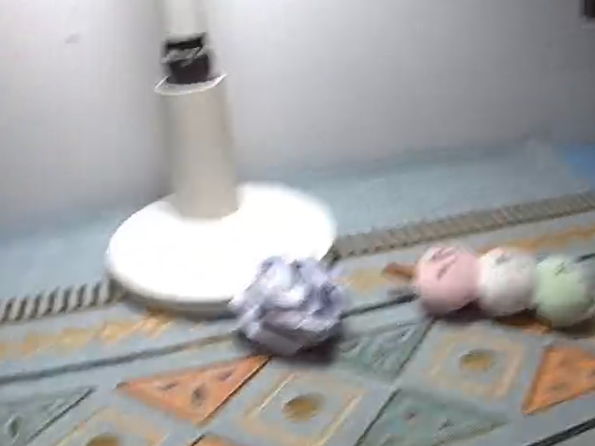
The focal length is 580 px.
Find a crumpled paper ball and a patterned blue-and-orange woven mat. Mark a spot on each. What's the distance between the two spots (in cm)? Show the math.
Crumpled paper ball: at (289, 305), depth ≈ 29.4 cm
Patterned blue-and-orange woven mat: at (221, 419), depth ≈ 27.9 cm
Difference across the image ≈ 6.5 cm
Depth difference = 29.4 − 27.9 = 1.5 cm
Total distance = √(difference across the image² + depth difference²) = √(6.5² + 1.5²) = 6.7 cm
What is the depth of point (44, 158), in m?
0.448
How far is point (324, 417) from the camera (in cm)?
27.1
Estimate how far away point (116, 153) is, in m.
0.456
